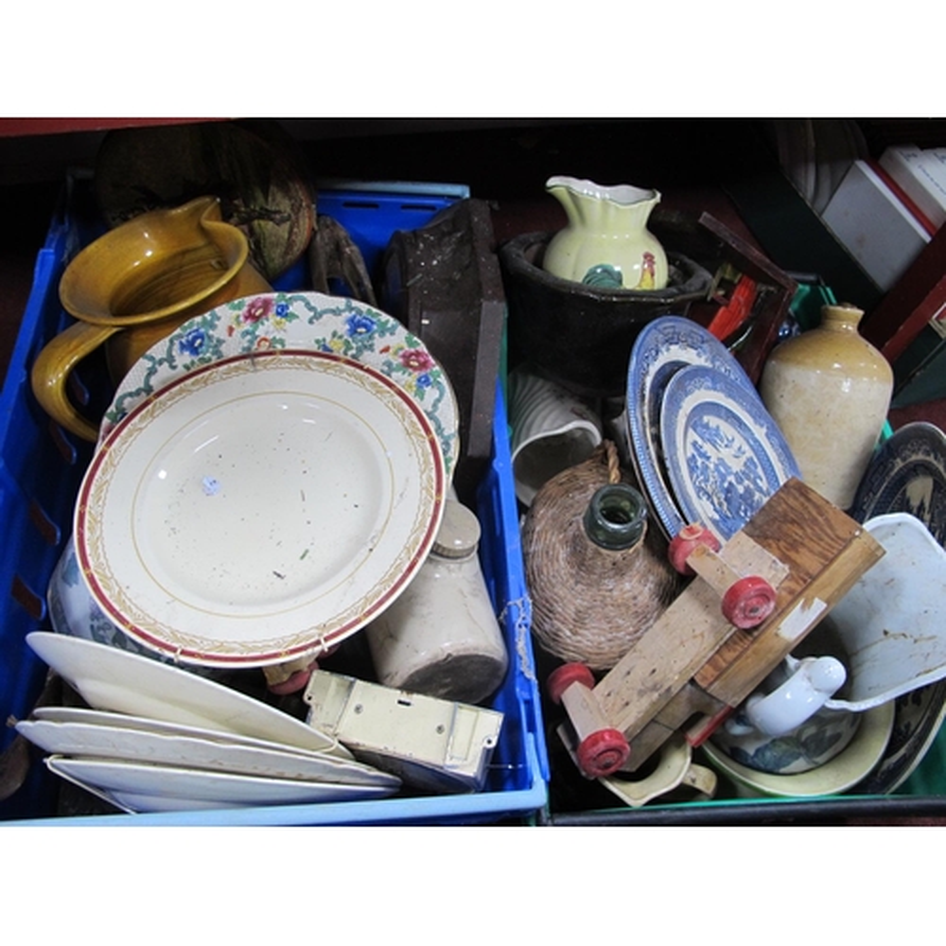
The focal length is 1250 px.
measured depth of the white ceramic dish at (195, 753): 77.5 centimetres
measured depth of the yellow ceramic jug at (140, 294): 98.6 centimetres
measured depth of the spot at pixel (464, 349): 99.3 centimetres
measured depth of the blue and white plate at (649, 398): 97.5 centimetres
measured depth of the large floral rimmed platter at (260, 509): 89.8 centimetres
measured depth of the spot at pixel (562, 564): 94.4 centimetres
